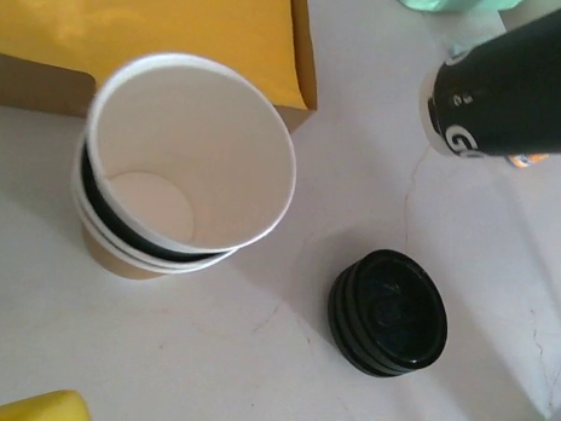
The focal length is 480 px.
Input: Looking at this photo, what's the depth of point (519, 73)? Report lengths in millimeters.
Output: ~239 mm
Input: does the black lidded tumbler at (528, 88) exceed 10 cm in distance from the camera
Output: yes
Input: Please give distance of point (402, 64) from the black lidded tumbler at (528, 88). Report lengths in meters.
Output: ~0.264 m
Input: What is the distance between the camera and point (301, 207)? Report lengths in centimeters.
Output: ~37.7 cm
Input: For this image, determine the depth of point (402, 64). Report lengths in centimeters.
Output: ~48.4 cm
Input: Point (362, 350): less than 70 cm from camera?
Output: yes
